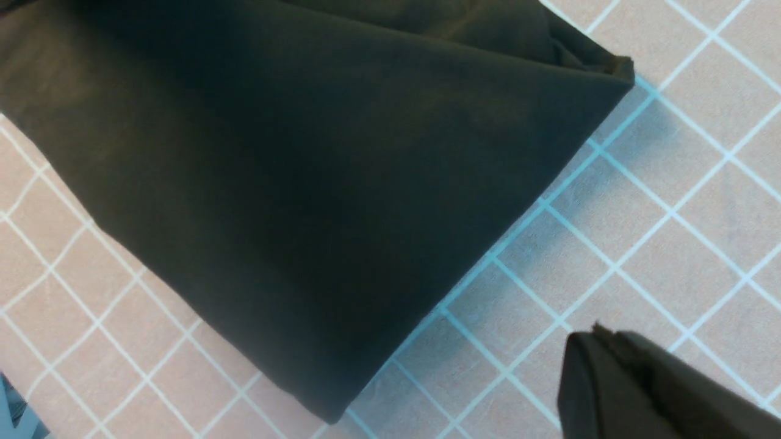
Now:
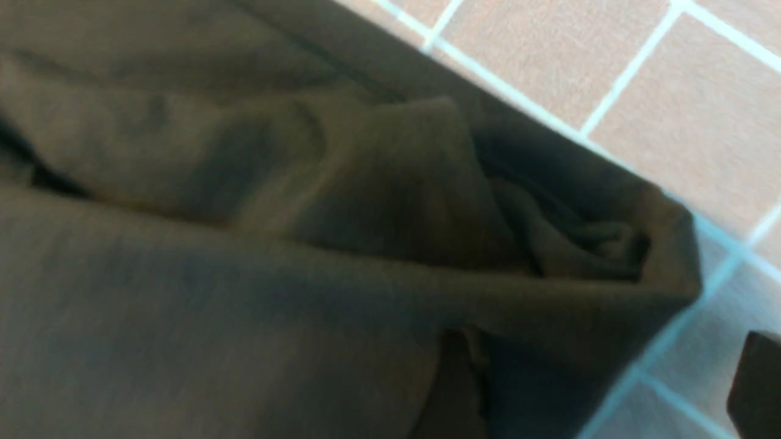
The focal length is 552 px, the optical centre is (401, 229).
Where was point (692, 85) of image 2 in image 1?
[640, 15]
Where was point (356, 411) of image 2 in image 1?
[462, 140]
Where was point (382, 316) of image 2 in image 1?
[484, 92]
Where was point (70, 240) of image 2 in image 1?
[323, 42]
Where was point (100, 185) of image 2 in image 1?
[334, 23]
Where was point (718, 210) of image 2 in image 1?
[646, 74]
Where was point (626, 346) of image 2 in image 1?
[597, 121]
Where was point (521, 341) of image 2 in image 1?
[550, 110]
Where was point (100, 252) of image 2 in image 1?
[339, 50]
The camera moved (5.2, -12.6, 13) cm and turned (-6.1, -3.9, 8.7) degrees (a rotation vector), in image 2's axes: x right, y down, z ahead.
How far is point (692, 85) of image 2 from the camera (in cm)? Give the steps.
In image 1: (640, 15)
Lens distortion: small
With the camera's turn undone = (640, 15) rotated by (6.1, 3.9, -8.7) degrees = (657, -104)
Shift in y = -104 - 85 = -189 px
Pixels from centre = -104 - 229 = -333 px
Depth = (focal length * move down - pixels from centre * move ahead) / shift = (552 * (-12.6) - (-333) * 13) / (-189) = (-6955.2 - (-4329)) / (-189) = -2626.2 / (-189) = 13.9 cm
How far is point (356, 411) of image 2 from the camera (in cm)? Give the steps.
In image 1: (462, 140)
Lens distortion: small
With the camera's turn undone = (462, 140) rotated by (6.1, 3.9, -8.7) degrees = (483, 66)
Shift in y = 66 - 411 = -345 px
Pixels from centre = 66 - 229 = -163 px
Depth = (focal length * move down - pixels from centre * move ahead) / shift = (552 * (-12.6) - (-163) * 13) / (-345) = (-6955.2 - (-2119)) / (-345) = -4836.2 / (-345) = 14.0 cm
